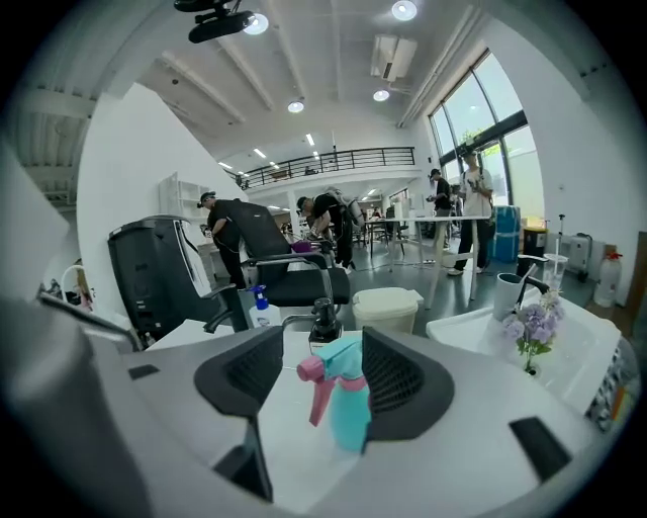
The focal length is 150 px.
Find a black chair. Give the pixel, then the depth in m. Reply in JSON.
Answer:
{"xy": [288, 273], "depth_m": 1.093}

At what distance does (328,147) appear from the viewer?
503.0 centimetres

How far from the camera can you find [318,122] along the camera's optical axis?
4517 mm

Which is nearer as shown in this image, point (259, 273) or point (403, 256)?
point (259, 273)

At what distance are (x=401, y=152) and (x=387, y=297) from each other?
20.761ft

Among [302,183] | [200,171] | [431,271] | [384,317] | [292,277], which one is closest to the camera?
[384,317]

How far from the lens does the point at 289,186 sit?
17.494ft

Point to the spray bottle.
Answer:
(347, 402)

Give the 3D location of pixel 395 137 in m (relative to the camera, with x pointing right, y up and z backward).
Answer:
(2.814, 4.501, -4.636)

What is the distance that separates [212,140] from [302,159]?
3765 mm

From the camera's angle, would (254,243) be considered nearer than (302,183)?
Yes

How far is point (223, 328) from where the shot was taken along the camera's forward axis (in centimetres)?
42.9

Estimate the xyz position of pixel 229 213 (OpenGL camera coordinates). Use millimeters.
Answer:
(-450, 199, -666)

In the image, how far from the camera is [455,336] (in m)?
0.278

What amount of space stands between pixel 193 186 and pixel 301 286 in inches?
112.28

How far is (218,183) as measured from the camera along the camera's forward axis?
2843 millimetres

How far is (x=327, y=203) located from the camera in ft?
6.569

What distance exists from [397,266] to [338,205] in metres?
1.298

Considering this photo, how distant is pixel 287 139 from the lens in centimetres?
481.0
